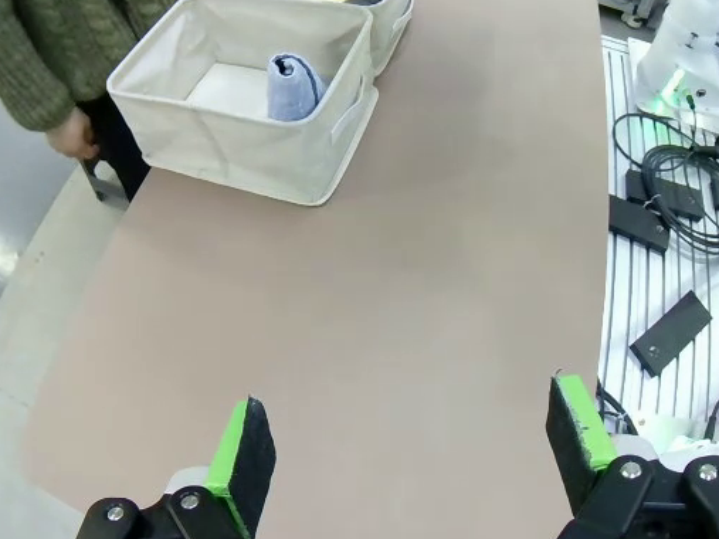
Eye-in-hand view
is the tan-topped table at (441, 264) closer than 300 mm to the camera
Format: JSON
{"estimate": false}
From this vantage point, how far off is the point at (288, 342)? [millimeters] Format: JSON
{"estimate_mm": 536}
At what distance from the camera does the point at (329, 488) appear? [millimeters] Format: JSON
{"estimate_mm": 466}
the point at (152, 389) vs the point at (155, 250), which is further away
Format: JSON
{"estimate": "point at (155, 250)"}
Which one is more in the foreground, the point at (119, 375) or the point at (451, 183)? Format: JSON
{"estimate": "point at (119, 375)"}
